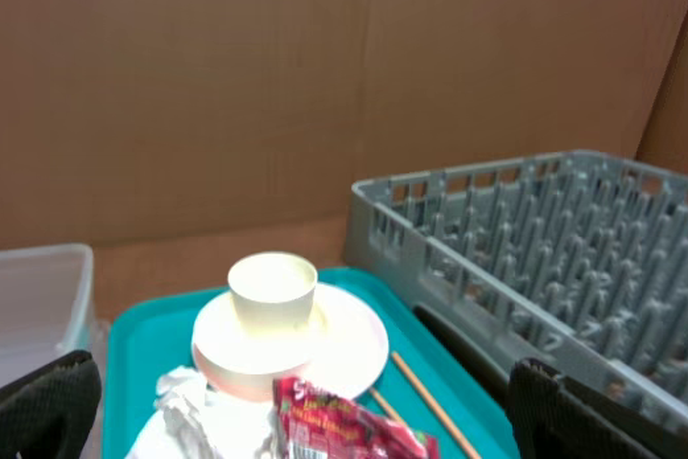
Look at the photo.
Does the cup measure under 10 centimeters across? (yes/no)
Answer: Yes
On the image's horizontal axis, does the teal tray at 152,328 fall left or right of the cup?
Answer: left
